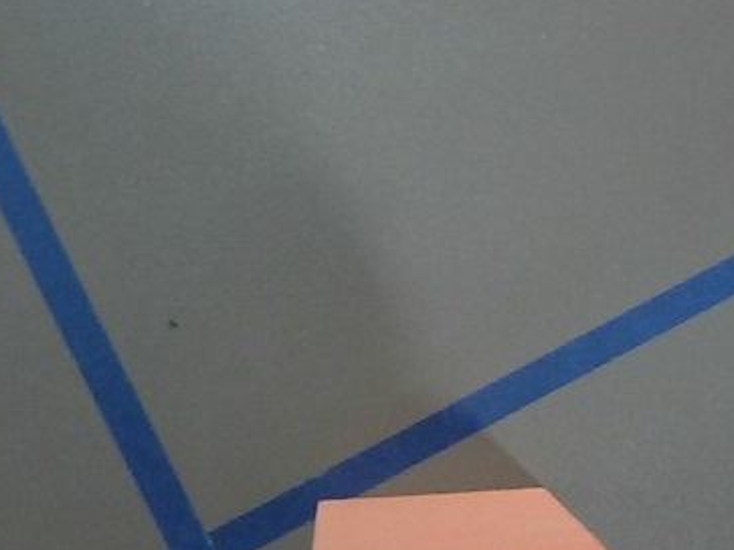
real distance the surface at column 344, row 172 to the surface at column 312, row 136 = 13 millimeters
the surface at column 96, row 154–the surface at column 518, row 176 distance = 110 millimeters
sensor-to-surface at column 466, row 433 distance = 245 millimeters
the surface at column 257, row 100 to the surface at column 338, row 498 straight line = 106 millimeters
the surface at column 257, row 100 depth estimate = 245 millimeters
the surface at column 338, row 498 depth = 243 millimeters
